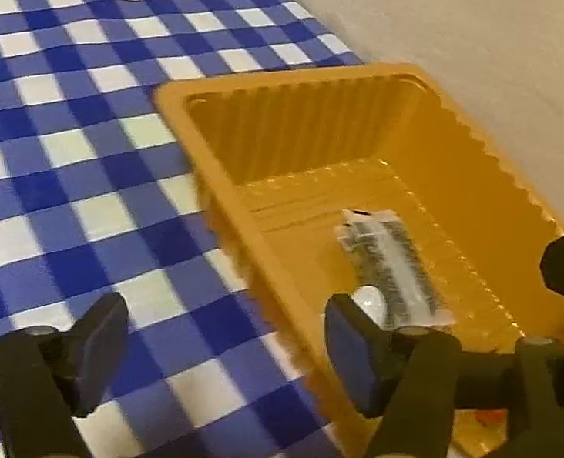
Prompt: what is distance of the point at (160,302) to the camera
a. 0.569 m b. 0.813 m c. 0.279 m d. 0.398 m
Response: c.

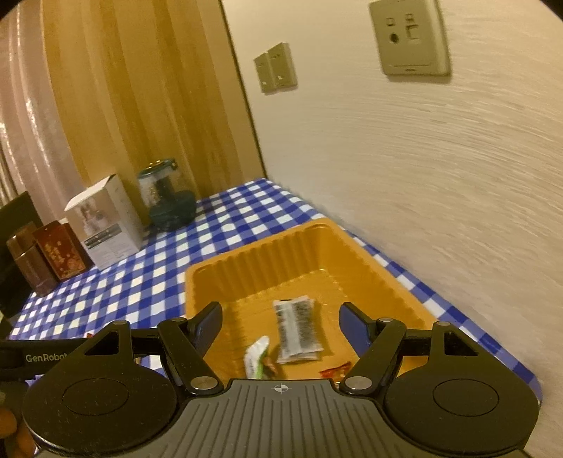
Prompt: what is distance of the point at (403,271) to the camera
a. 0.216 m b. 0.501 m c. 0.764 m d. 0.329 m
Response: d.

